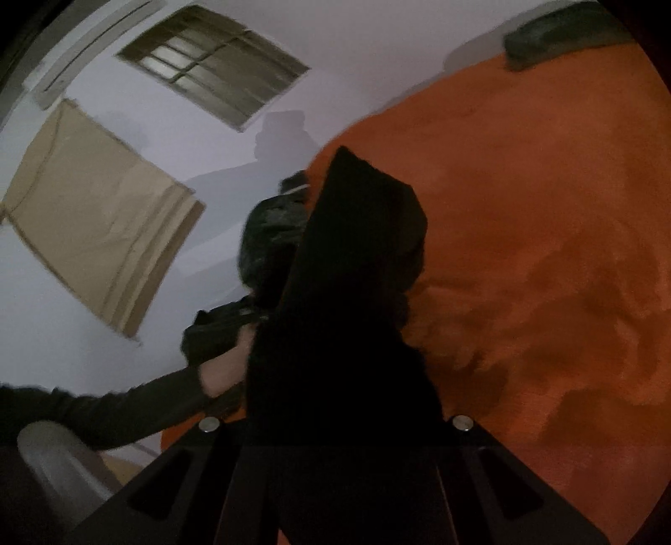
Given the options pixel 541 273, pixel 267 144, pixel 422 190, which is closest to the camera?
pixel 541 273

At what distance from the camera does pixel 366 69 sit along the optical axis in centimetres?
88.9

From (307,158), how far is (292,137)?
0.419 feet

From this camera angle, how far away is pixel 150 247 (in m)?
0.800

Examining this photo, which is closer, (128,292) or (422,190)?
(422,190)

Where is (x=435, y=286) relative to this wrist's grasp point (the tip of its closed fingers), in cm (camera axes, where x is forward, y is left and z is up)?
(12.1, -10.3, 3.2)

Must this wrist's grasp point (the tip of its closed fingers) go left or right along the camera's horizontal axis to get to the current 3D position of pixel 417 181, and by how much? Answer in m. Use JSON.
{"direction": "right", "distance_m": 0.137}

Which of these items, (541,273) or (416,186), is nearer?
(541,273)

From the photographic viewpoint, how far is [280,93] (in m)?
0.982

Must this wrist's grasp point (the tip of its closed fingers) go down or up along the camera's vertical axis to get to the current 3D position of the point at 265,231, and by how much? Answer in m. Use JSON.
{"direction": "up", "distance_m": 0.214}

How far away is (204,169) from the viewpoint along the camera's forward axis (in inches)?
34.81

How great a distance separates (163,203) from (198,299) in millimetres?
416

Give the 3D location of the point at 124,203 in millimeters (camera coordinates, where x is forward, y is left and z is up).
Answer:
(709, 794, 299)

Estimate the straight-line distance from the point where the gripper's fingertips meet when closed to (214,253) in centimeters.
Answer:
96.8

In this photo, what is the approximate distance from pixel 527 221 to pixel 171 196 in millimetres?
1052

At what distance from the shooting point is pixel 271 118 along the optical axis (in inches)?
38.67

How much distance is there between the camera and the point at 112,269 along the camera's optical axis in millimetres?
721

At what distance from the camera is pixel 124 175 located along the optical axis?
691 millimetres

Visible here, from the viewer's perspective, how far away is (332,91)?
1070 millimetres

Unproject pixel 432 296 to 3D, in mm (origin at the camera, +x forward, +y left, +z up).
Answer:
(248, -99, -15)

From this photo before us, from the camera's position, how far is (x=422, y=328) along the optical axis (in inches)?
9.55

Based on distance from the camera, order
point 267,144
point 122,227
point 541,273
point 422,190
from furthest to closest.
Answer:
point 267,144 → point 122,227 → point 422,190 → point 541,273

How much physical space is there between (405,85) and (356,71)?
247 millimetres

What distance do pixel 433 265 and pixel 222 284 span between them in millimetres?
916

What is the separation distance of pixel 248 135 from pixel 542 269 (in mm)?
1143

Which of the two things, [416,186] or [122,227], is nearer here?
[416,186]

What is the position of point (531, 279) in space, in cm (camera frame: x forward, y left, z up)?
(17.2, -16.8, 0.2)
